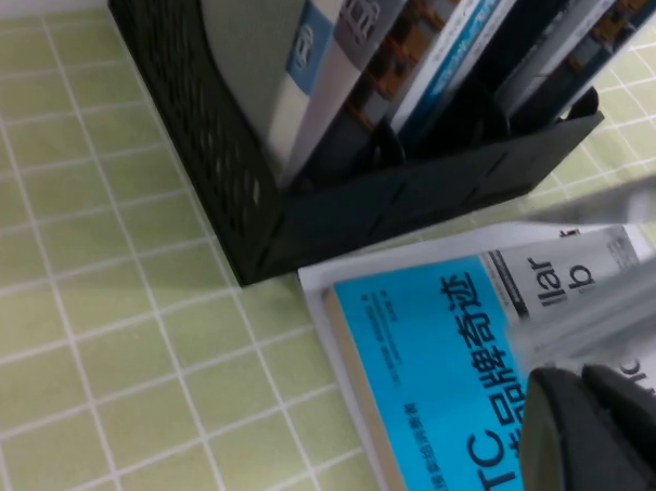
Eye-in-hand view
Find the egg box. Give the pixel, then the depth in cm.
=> not found
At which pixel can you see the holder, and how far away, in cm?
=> (336, 214), 39 centimetres
